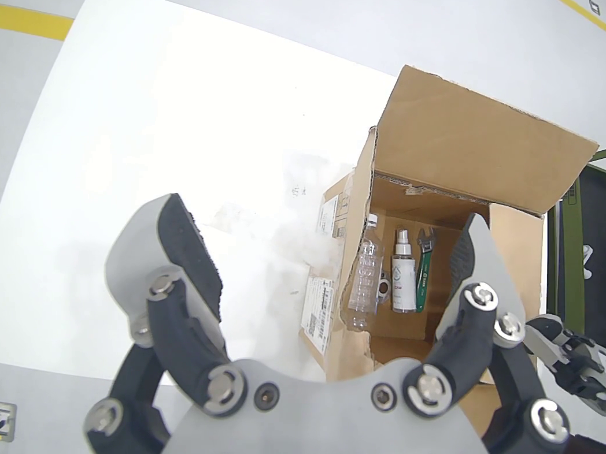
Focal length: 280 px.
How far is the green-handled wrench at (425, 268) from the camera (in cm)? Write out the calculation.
Physical span ≈ 12.8 cm
Opposite edges: (424, 307), (426, 236)
Span in pixels = √((426 − 424)² + (307 − 236)²) = 71 px
Depth = focal length × physical span / span in pixels = 280 × 12.8 / 71 = 50.5 cm
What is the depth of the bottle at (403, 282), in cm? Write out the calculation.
Physical span ≈ 13.9 cm
Opposite edges: (403, 228), (404, 312)
Span in pixels = √((404 − 403)² + (312 − 228)²) = 84 px
Depth = focal length × physical span / span in pixels = 280 × 13.9 / 84 = 46.3 cm
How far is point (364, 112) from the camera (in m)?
0.532
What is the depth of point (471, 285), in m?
0.084
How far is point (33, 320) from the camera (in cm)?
33.7
